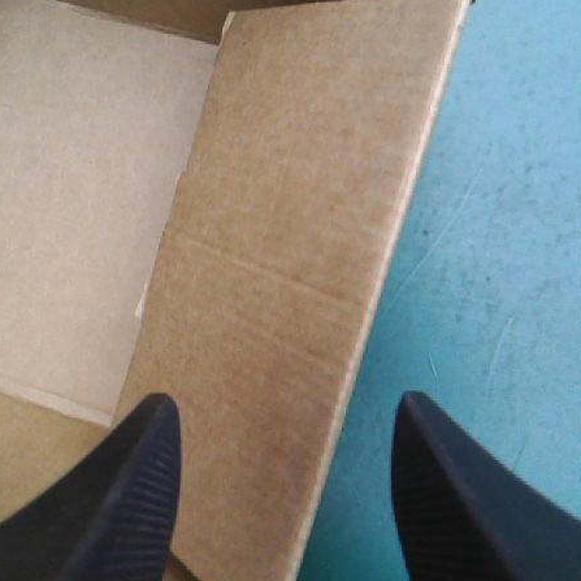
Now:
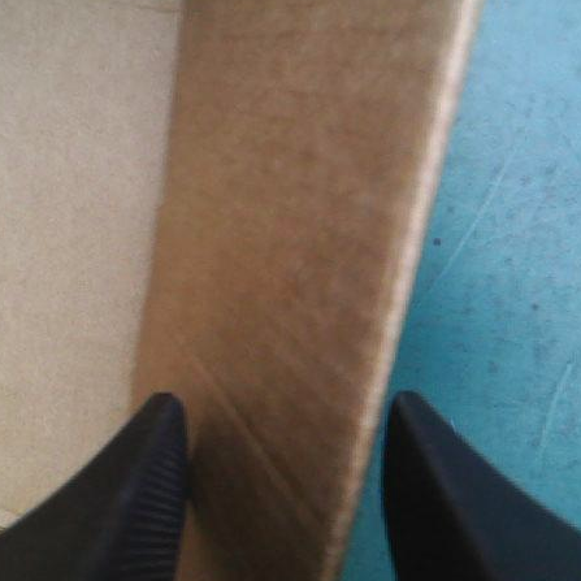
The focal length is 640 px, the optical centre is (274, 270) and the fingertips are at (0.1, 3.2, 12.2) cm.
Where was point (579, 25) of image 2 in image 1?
[522, 100]
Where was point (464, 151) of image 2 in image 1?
[446, 174]
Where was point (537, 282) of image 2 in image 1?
[490, 262]
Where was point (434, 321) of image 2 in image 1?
[420, 286]
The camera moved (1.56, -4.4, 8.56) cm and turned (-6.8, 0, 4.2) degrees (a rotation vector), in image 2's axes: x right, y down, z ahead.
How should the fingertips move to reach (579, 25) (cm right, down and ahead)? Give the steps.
Match in image 1: (522, 100)
Lens distortion: small
With the camera's turn undone = (522, 100) rotated by (6.8, 0, -4.2) degrees = (516, -3)
Parallax in x = 516 − 579 = -63 px
Pixels from centre = 516 − 274 = 242 px
Depth = (focal length × move right − pixels from centre × move ahead) / parallax = (640 × 1.56 − 242 × 8.56) / (-63) = (998.4 − 2071.52) / (-63) = -1073.12 / (-63) = 17.0 cm
Right of the camera = (x − centre x) × depth / focal length = (579 − 274) × 17.0 / 640 = 8.1 cm
Down from the camera = (y − centre y) × depth / focal length = (25 − 270) × 17.0 / 640 = -6.5 cm
Offset = (right, down, depth) − fingertips = (8.1, -6.5, 17.0) − (0.1, 3.2, 12.2) = (8.0, -9.7, 4.8) cm
Between the fingers? no
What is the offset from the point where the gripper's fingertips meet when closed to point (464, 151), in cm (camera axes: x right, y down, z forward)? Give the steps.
Match in image 1: (446, 174)
Lens distortion: small
With the camera's turn undone = (446, 174) rotated by (6.8, 0, -4.2) degrees = (440, 82)
Parallax in y = 82 − 151 = -69 px
Pixels from centre = 82 − 270 = -188 px
Depth = (focal length × move down − pixels from centre × move ahead) / parallax = (640 × (-4.4) − (-188) × 8.56) / (-69) = (-2816 − (-1609.28)) / (-69) = -1206.72 / (-69) = 17.5 cm
Right of the camera = (x − centre x) × depth / focal length = (464 − 274) × 17.5 / 640 = 5.2 cm
Down from the camera = (y − centre y) × depth / focal length = (151 − 270) × 17.5 / 640 = -3.3 cm
Offset = (right, down, depth) − fingertips = (5.2, -3.3, 17.5) − (0.1, 3.2, 12.2) = (5.1, -6.5, 5.3) cm
Between the fingers? no
